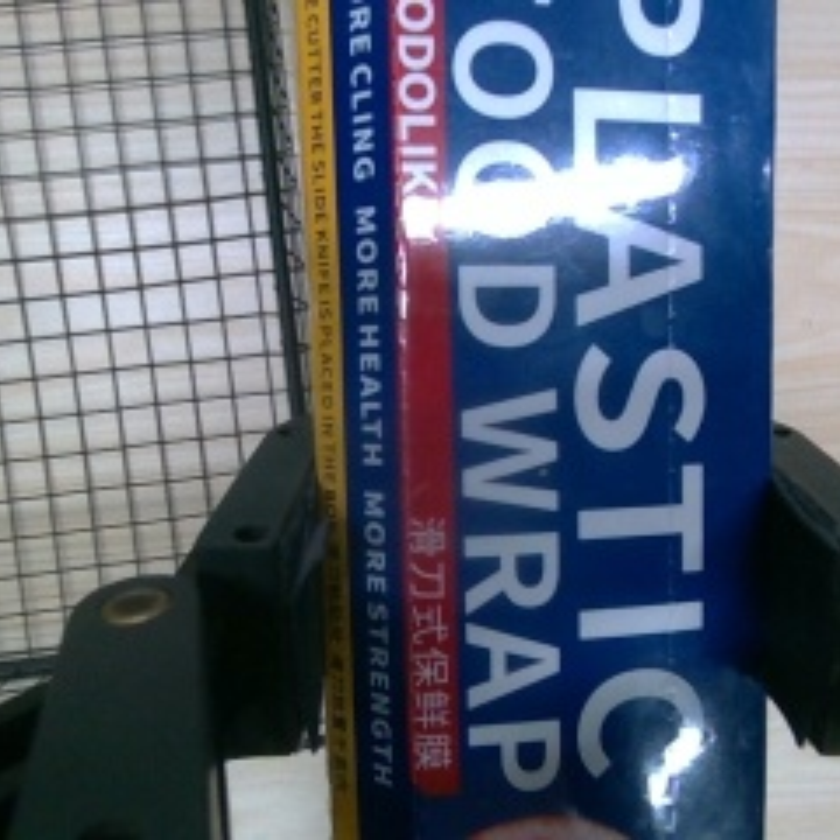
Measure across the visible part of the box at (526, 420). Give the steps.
True span ≈ 4.7 cm
Opposite edges: (320, 420), (768, 420)
Apparent span = 768 - 320 = 448 px
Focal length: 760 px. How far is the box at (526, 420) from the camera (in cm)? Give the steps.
Distance from the camera = focal length · true span / apparent span = 760 · 4.7 / 448 = 8.0 cm
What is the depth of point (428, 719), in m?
0.076
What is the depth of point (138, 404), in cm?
25.4
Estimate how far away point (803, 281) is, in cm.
27.2
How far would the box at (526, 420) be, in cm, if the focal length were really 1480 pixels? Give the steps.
Distance from the camera = focal length · true span / apparent span = 1480 · 4.7 / 448 = 15.5 cm
